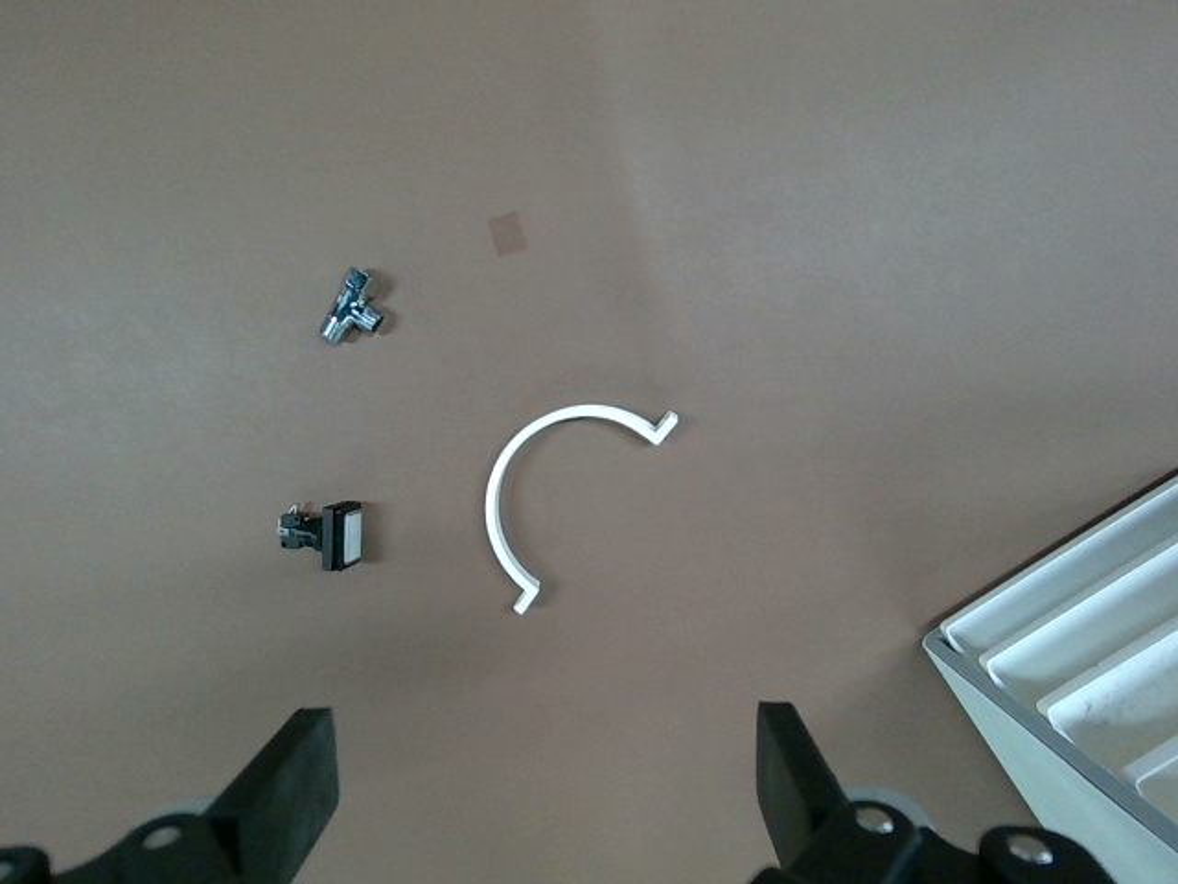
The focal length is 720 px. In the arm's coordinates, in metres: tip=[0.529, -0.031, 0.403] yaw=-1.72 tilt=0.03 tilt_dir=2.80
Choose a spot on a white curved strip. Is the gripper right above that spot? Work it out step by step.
White curved strip: pixel (578, 413)
Where the gripper would land: (585, 465)
Offset right in the picture: about -0.004 m
Offset up in the picture: about 0.043 m
Picture right, in the arm's axes = (cos(yaw), sin(yaw)) = (cos(-1.72), sin(-1.72)) = (-0.149, -0.989)
Picture up, in the arm's axes = (-sin(yaw), cos(yaw)) = (0.989, -0.149)
Move = offset right * picture right + offset up * picture up = -0.004 * (-0.149, -0.989) + 0.043 * (0.989, -0.149) = (0.043, -0.002) m
Target = tip + move = (0.529, -0.031) + (0.043, -0.002) = (0.572, -0.033) m
Length of the move = sqrt(0.043^2 + (-0.002)^2) = 0.043 m
Lined up (within 0.02 m)? 0.043 >= 0.02, so no
